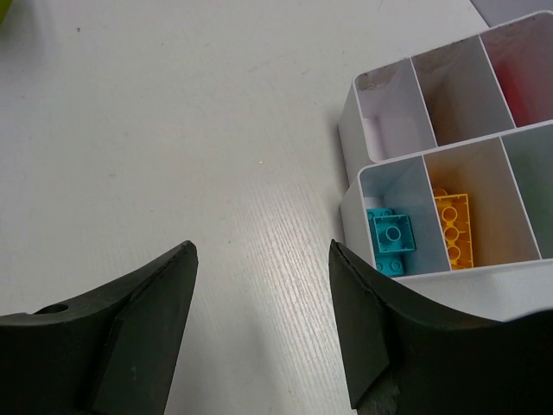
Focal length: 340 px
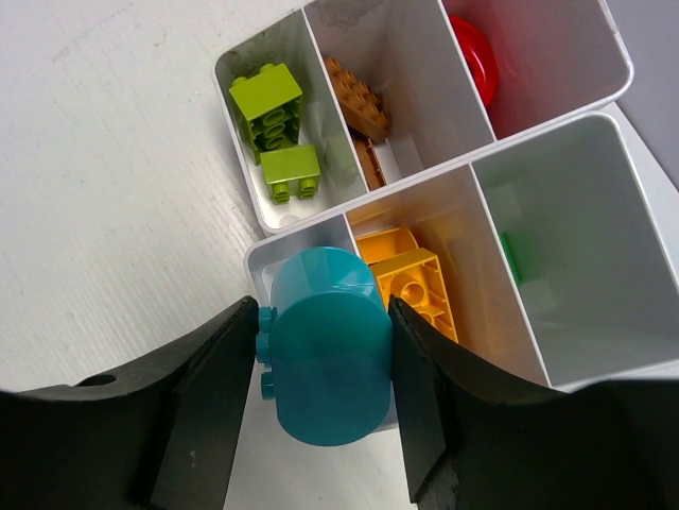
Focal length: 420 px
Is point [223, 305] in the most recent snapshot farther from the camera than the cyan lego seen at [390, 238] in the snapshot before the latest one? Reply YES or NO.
NO
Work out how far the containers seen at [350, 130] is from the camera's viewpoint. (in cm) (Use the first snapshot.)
32.9 centimeters
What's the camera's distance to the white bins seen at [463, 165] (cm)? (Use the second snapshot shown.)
16.4 centimeters
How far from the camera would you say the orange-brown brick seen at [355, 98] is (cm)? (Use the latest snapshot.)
22.9 centimeters
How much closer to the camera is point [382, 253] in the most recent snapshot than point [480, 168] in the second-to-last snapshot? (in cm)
3.7 centimeters
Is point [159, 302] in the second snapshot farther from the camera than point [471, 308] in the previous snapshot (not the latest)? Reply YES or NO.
NO
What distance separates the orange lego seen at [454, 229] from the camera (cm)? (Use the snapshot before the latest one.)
27.8 centimeters
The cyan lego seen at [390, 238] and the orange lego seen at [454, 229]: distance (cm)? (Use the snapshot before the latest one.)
5.1 centimeters
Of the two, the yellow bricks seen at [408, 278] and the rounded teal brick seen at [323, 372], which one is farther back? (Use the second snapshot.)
the yellow bricks
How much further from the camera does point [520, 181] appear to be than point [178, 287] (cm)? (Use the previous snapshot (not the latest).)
16.4 centimeters
